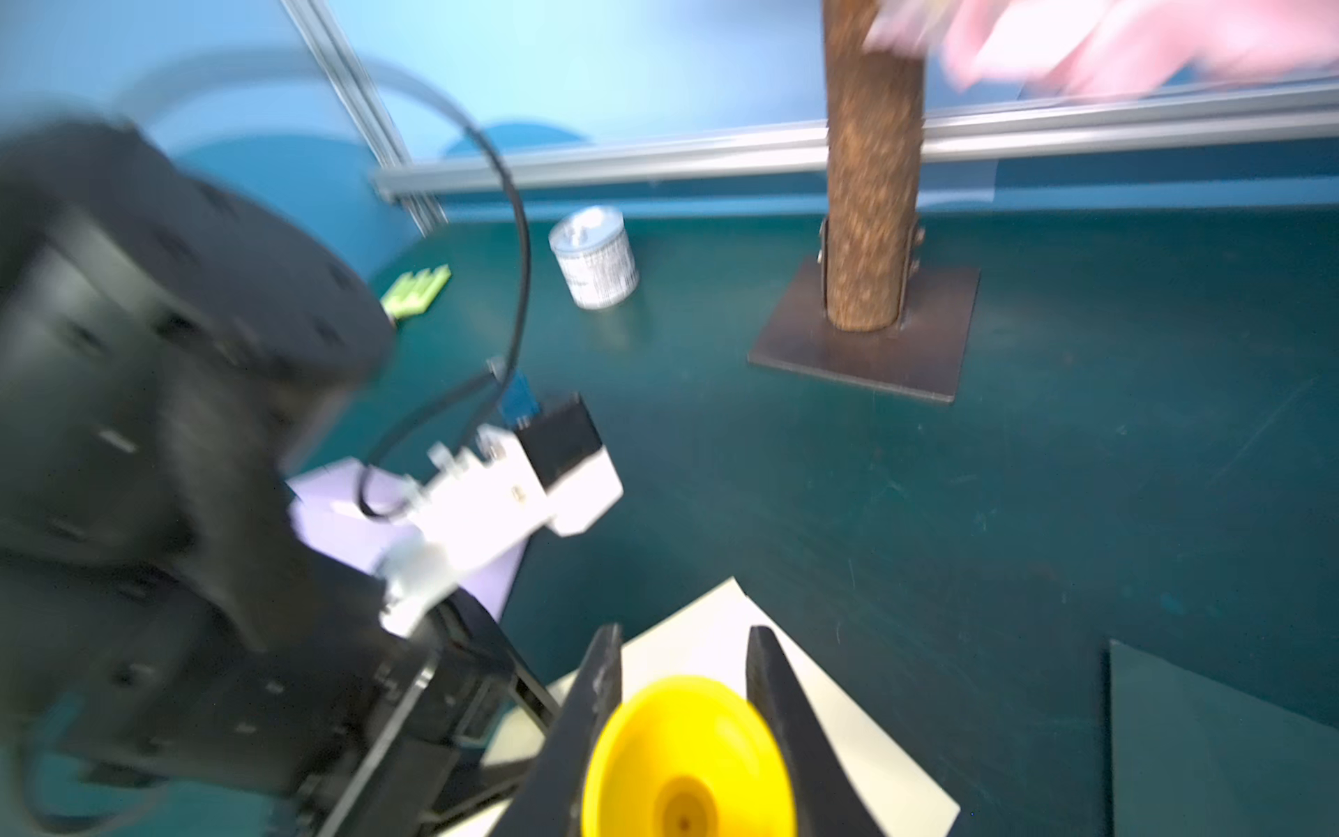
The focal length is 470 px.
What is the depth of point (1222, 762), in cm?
17.7
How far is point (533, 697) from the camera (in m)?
0.20
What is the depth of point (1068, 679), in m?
0.20
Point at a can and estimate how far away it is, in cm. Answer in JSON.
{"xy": [588, 239], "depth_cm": 46.3}
